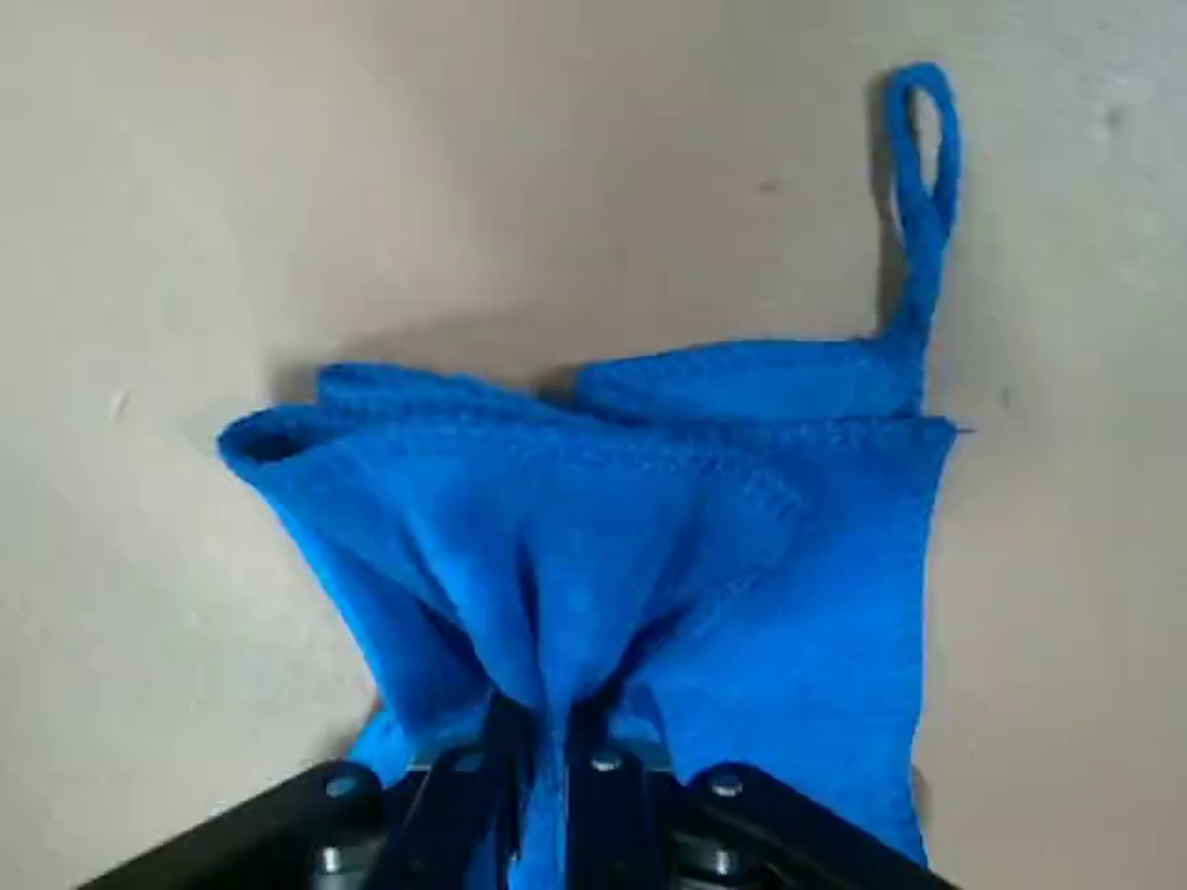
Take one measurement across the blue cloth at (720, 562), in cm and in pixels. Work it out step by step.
Physical size ≈ 13.7 cm
Opposite edges: (355, 752), (950, 444)
Size in pixels = √((950 - 355)² + (752 - 444)²) = 670 px
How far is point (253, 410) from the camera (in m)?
0.138
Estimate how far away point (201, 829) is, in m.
0.093
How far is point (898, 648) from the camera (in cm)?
14.9
